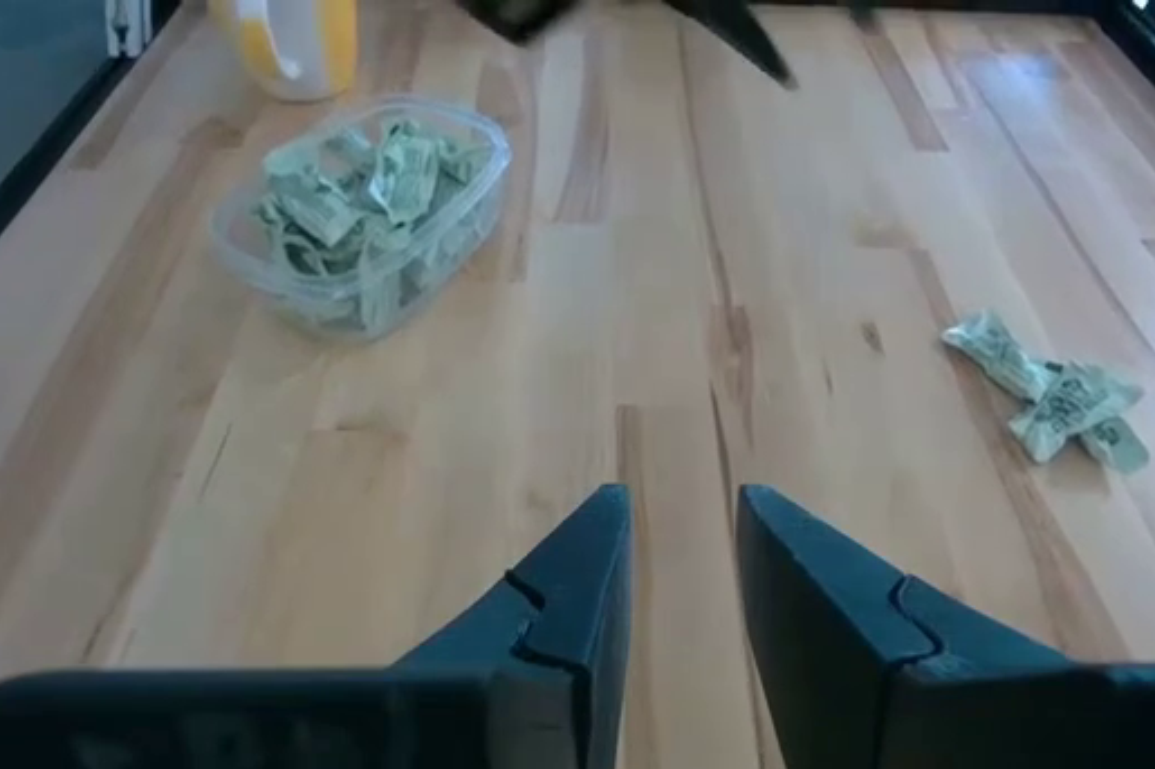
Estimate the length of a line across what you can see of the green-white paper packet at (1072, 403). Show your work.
Actual size ≈ 5.0 cm
Endpoints: (1021, 439), (1111, 376)
Size in the image = √((1111 - 1021)² + (439 - 376)²) = 110 px
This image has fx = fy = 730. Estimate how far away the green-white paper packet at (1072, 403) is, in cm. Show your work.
Depth = focal length · actual size / size in the image = 730 · 5.0 / 110 = 33.2 cm
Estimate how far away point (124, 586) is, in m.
0.264
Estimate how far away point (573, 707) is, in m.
0.055
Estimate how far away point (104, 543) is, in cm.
27.4
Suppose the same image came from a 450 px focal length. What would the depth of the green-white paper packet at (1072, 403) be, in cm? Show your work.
Depth = focal length · actual size / size in the image = 450 · 5.0 / 110 = 20.5 cm
